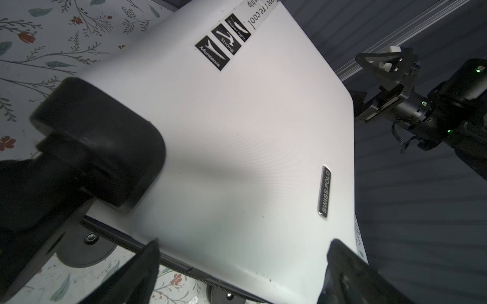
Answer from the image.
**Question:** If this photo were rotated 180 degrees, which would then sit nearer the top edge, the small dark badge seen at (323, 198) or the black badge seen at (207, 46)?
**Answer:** the small dark badge

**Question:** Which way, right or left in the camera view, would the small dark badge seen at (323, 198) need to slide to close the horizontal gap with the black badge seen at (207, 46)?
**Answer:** left

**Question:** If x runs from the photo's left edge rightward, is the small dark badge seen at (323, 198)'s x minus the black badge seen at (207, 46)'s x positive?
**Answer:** yes

